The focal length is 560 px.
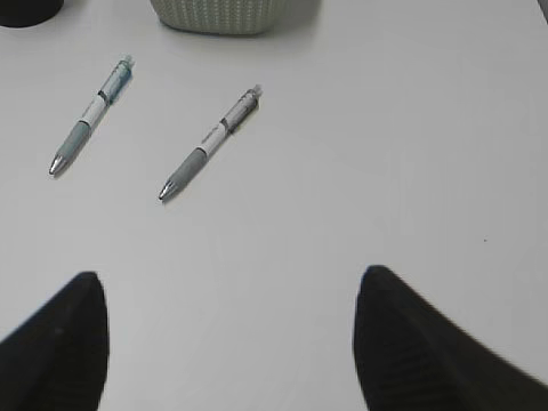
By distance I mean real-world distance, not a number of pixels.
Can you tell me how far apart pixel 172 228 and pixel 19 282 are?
10.8 cm

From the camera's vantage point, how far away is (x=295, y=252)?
15.50 inches

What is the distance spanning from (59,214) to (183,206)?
9.0 centimetres

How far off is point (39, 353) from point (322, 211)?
0.340 metres

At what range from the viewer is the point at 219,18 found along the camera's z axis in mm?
515

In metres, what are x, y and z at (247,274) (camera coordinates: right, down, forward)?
(-0.018, 0.047, 0.381)

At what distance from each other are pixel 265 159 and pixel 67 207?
15.5 cm

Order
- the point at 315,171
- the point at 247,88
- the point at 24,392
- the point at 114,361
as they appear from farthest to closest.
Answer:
the point at 247,88 → the point at 315,171 → the point at 114,361 → the point at 24,392

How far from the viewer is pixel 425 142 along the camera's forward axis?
1.523ft

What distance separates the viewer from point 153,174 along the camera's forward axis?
0.430 metres

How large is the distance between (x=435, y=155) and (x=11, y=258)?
0.327 metres

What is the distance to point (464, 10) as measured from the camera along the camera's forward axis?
575 mm

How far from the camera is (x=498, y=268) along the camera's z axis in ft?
1.297

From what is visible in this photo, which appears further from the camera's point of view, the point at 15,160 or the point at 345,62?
the point at 345,62

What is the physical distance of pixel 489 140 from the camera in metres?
0.468

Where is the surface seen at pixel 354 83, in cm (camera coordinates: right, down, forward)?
(7.2, -10.9, 50.4)

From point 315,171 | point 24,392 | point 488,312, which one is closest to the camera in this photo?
point 24,392

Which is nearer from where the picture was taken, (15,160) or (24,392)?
(24,392)

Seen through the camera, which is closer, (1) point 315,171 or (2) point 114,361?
(2) point 114,361

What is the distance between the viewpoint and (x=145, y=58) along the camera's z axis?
0.513m

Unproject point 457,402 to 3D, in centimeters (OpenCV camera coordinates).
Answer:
(2.4, 2.6, 7.6)

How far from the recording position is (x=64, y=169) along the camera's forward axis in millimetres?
428
